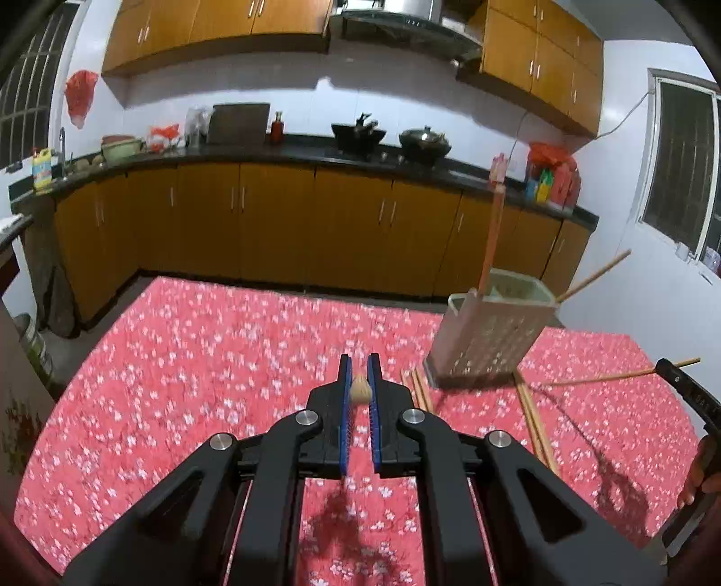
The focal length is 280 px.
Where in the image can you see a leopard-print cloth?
I'd need a view that shows the leopard-print cloth, and this one doesn't.
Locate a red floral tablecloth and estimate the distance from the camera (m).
[203, 370], 0.29 meters
